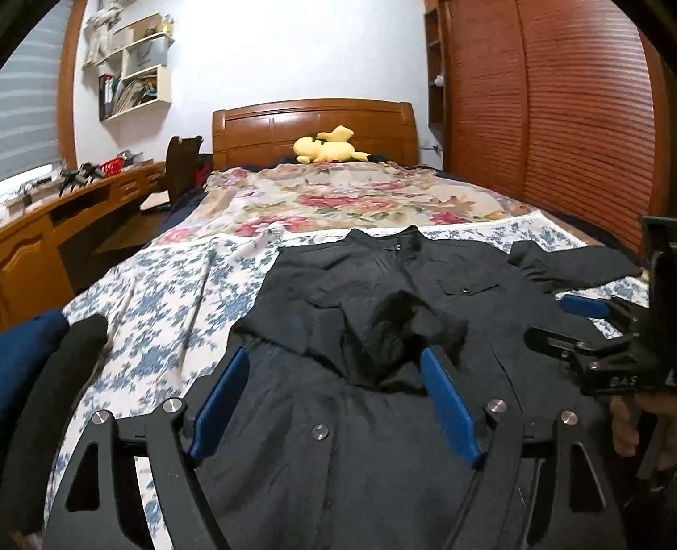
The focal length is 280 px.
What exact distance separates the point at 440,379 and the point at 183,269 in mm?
564

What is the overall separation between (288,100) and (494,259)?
1.72m

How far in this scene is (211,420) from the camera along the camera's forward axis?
2.62 inches

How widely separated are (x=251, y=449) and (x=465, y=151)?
172.1 cm

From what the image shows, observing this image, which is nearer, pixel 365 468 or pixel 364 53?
pixel 365 468

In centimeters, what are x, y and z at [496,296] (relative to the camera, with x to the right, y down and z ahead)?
(25.7, 3.4, 39.7)

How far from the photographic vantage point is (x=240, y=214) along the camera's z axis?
85.3 centimetres

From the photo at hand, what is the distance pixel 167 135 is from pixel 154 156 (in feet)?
0.60

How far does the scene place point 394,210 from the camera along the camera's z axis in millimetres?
873

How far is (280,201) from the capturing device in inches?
41.13

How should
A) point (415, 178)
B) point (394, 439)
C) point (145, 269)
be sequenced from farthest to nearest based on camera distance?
point (415, 178) > point (145, 269) > point (394, 439)

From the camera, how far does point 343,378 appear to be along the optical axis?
0.27 m

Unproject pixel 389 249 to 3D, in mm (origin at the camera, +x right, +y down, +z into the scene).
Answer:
(105, -52, 560)

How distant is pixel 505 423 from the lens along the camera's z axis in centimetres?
6.1

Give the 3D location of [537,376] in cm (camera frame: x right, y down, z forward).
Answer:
(22.3, 11.1, 23.3)

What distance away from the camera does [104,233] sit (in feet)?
3.44

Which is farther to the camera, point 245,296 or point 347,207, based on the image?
point 347,207

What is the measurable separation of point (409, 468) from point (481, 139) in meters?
1.57

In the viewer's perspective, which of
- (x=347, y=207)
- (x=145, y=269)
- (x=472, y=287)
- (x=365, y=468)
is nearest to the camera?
(x=365, y=468)

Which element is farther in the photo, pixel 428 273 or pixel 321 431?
pixel 428 273

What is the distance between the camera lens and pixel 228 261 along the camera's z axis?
0.52 m

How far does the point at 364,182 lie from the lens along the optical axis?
1.37 meters

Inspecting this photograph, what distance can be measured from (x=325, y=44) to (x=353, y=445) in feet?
7.20
